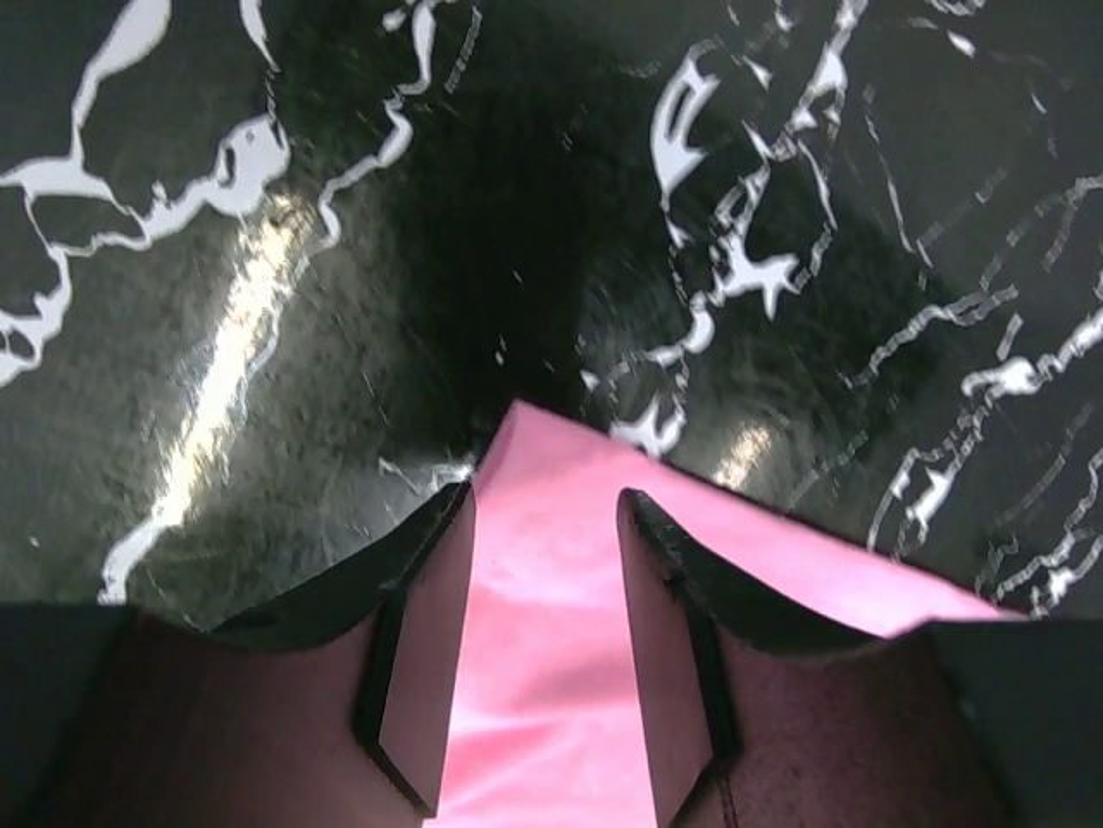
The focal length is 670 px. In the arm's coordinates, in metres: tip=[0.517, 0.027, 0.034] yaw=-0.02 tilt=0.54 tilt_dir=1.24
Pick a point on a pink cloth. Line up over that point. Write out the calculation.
Pink cloth: pixel (545, 737)
Going straight down, the gripper lands at: (534, 476)
Offset right in the picture ~ 0.004 m
Offset up in the picture ~ -0.088 m
Picture right, in the arm's axes = (cos(yaw), sin(yaw)) = (cos(-0.02), sin(-0.02)) = (1.000, -0.020)
Picture up, in the arm's axes = (-sin(yaw), cos(yaw)) = (0.020, 1.000)
Move = offset right * picture right + offset up * picture up = 0.004 * (1.000, -0.020) + (-0.088) * (0.020, 1.000) = (0.002, -0.088) m
New position = tip + move = (0.517, 0.027) + (0.002, -0.088) = (0.519, -0.061) m
Distance to move = sqrt(0.002**2 + (-0.088)**2) = 0.088 m
Already lined up (within 0.02 m)? 0.088 >= 0.02, so no
